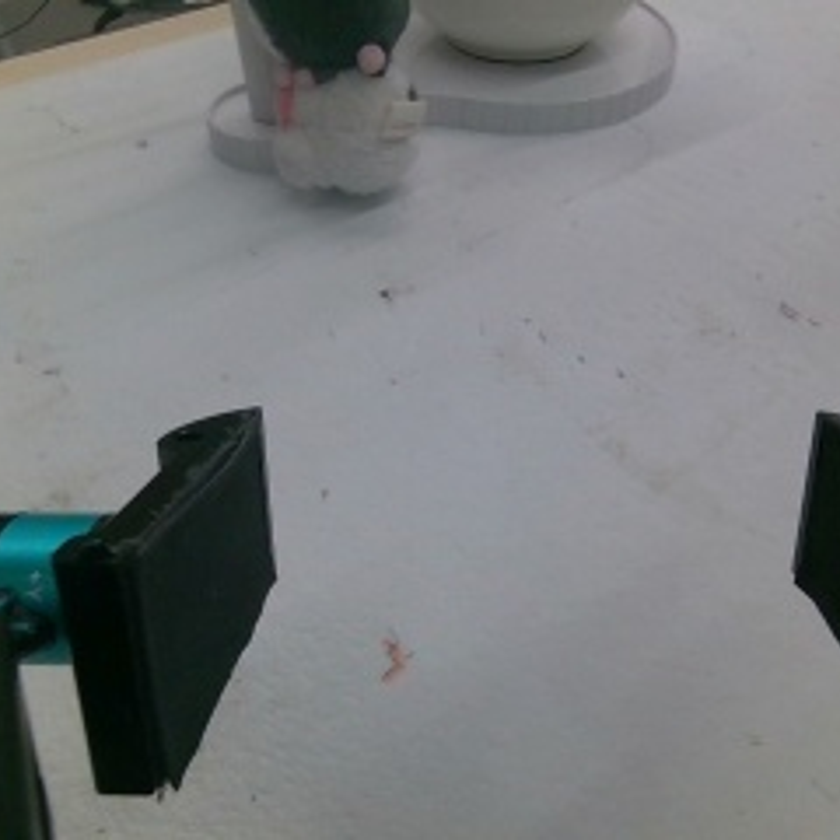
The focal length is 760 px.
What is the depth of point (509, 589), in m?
0.200
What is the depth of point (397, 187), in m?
0.320
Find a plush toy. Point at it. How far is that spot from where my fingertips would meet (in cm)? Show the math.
Where the fingertips would meet: at (527, 470), depth: about 11.4 cm
Plush toy: at (351, 113), depth: about 27.9 cm
Ahead = object depth - fingertip depth = 27.9 - 11.4 = 16.5 cm
Right of the fingertips: about -5.0 cm
Down from the fingertips: about -12.0 cm
Straight-line distance = sqrt(ahead^2 + right^2 + down^2) = sqrt(16.5^2 + (-5.0)^2 + (-12.0)^2) = 21.0 cm
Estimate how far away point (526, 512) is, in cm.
21.6
